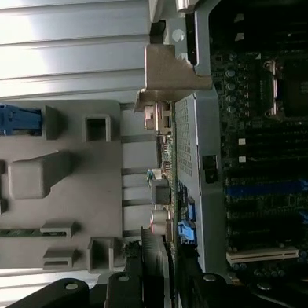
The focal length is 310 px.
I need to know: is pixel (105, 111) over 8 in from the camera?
Yes
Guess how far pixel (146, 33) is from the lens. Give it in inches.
14.7
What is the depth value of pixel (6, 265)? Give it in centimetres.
37.6
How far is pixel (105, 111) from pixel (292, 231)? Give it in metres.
0.273
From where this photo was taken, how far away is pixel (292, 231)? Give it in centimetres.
38.3
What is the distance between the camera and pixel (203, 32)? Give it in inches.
8.9
